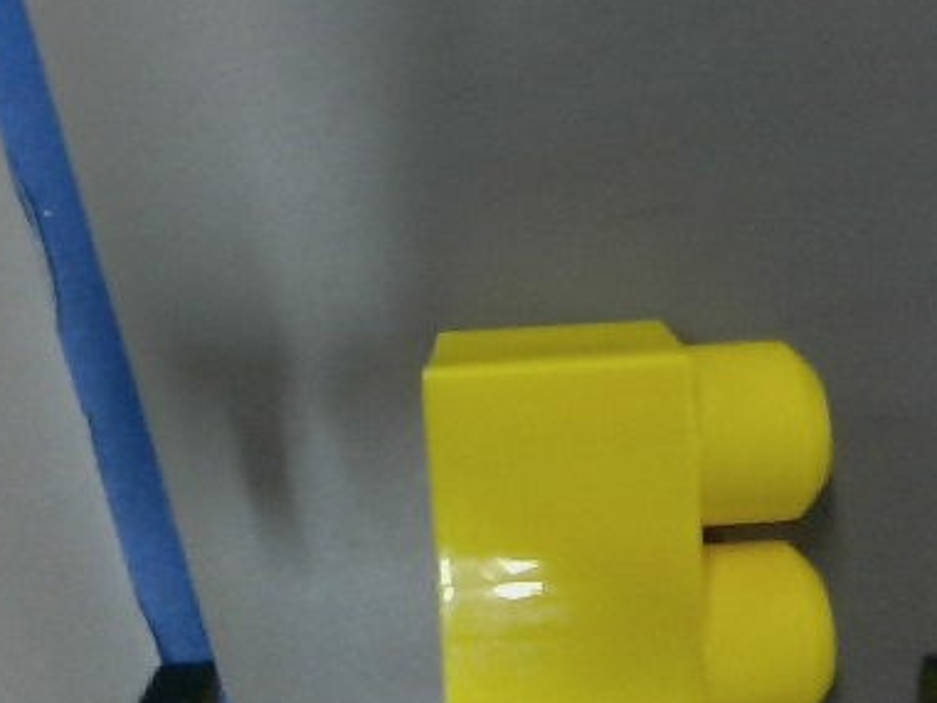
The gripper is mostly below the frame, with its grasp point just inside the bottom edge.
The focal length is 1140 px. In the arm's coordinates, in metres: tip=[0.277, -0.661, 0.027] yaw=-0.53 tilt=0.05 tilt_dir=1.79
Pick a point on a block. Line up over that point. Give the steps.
Block: at (615, 546)
Spot straight below the gripper: (573, 676)
Offset right in the image: about 0.006 m
Offset up in the image: about 0.019 m
Image right, in the arm's axes = (cos(yaw), sin(yaw)) = (cos(-0.53), sin(-0.53)) = (0.863, -0.506)
Image up, in the arm's axes = (-sin(yaw), cos(yaw)) = (0.506, 0.863)
Move = offset right * image right + offset up * image up = 0.006 * (0.863, -0.506) + 0.019 * (0.506, 0.863) = (0.015, 0.013) m
Goal = tip + move = (0.277, -0.661) + (0.015, 0.013) = (0.292, -0.648) m
Length of the move = sqrt(0.015^2 + 0.013^2) = 0.01985 m
Lined up before the move (within 0.02 m)? 0.01985 < 0.02, so yes
